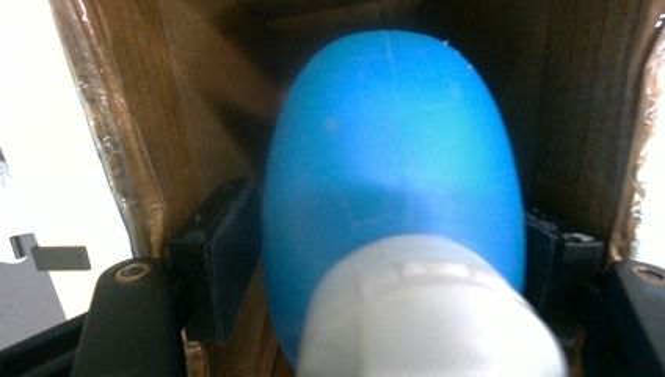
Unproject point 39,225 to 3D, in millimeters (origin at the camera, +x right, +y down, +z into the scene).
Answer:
(-235, 29, 271)

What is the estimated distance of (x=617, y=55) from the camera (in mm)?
67

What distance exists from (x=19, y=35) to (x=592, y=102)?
1.048 feet

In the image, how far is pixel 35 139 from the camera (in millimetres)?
249

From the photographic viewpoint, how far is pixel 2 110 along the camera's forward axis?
0.24 metres

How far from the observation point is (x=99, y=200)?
260 millimetres

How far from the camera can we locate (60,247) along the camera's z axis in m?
0.28

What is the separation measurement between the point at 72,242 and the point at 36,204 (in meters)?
0.04

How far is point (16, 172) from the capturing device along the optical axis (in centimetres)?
25.9

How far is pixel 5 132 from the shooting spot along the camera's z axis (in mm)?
249

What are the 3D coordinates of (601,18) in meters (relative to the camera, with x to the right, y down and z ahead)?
(0.056, -0.035, 0.070)

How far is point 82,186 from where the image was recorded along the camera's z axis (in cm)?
25.7

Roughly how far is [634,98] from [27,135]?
33.8 cm

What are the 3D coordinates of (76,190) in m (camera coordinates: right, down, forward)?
(-0.197, 0.001, 0.259)

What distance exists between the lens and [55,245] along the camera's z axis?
0.907 ft
